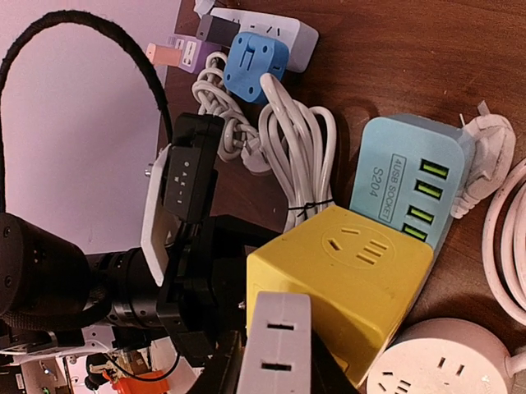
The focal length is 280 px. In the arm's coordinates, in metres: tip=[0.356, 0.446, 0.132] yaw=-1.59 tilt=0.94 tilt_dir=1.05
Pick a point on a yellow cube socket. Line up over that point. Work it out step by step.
Yellow cube socket: pixel (362, 271)
Where the gripper would land: (405, 271)
Gap right in the picture ≈ 0.016 m (measured parallel to the ground, though from here the point appears left of the landing spot)
Gap up in the picture ≈ 0.024 m
Picture right, in the arm's axes = (cos(yaw), sin(yaw)) = (cos(-1.59), sin(-1.59)) = (-0.019, -1.000)
Picture up, in the arm's axes = (-sin(yaw), cos(yaw)) = (1.000, -0.019)
Move = gap right · picture right + gap up · picture up = 0.016 · (-0.019, -1.000) + 0.024 · (1.000, -0.019) = (0.024, -0.016) m
New position = tip + move = (0.356, 0.446) + (0.024, -0.016) = (0.380, 0.430) m
Length of the move = √(0.024² + (-0.016)²) = 0.029 m
Lined up to begin with (within 0.02 m)? 0.029 ≥ 0.02, so no
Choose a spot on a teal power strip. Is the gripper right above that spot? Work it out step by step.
Teal power strip: pixel (415, 160)
Where the gripper would land: (405, 271)
Gap right in the picture ≈ 0.027 m
Gap up in the picture ≈ 0.069 m
Picture right, in the arm's axes = (cos(yaw), sin(yaw)) = (cos(-1.59), sin(-1.59)) = (-0.019, -1.000)
Picture up, in the arm's axes = (-sin(yaw), cos(yaw)) = (1.000, -0.019)
Move = gap right · picture right + gap up · picture up = 0.027 · (-0.019, -1.000) + 0.069 · (1.000, -0.019) = (0.068, -0.028) m
New position = tip + move = (0.356, 0.446) + (0.068, -0.028) = (0.424, 0.418) m
Length of the move = √(0.068² + (-0.028)²) = 0.074 m
Lined up (within 0.02 m)? 0.074 ≥ 0.02, so no
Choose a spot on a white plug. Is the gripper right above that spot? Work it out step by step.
White plug: pixel (491, 133)
Where the gripper would land: (405, 271)
Gap right in the picture ≈ 0.059 m
Gap up in the picture ≈ 0.083 m
Picture right, in the arm's axes = (cos(yaw), sin(yaw)) = (cos(-1.59), sin(-1.59)) = (-0.019, -1.000)
Picture up, in the arm's axes = (-sin(yaw), cos(yaw)) = (1.000, -0.019)
Move = gap right · picture right + gap up · picture up = 0.059 · (-0.019, -1.000) + 0.083 · (1.000, -0.019) = (0.082, -0.061) m
New position = tip + move = (0.356, 0.446) + (0.082, -0.061) = (0.438, 0.385) m
Length of the move = √(0.082² + (-0.061)²) = 0.102 m
Lined up (within 0.02 m)? 0.102 ≥ 0.02, so no
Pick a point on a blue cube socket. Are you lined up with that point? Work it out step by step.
Blue cube socket: pixel (256, 55)
Where the gripper would land: (405, 271)
Gap right in the picture ≈ -0.094 m
Gap up in the picture ≈ 0.166 m
Picture right, in the arm's axes = (cos(yaw), sin(yaw)) = (cos(-1.59), sin(-1.59)) = (-0.019, -1.000)
Picture up, in the arm's axes = (-sin(yaw), cos(yaw)) = (1.000, -0.019)
Move = gap right · picture right + gap up · picture up = -0.094 · (-0.019, -1.000) + 0.166 · (1.000, -0.019) = (0.168, 0.091) m
New position = tip + move = (0.356, 0.446) + (0.168, 0.091) = (0.524, 0.537) m
Length of the move = √(0.168² + 0.091²) = 0.191 m
Lined up (within 0.02 m)? 0.191 ≥ 0.02, so no
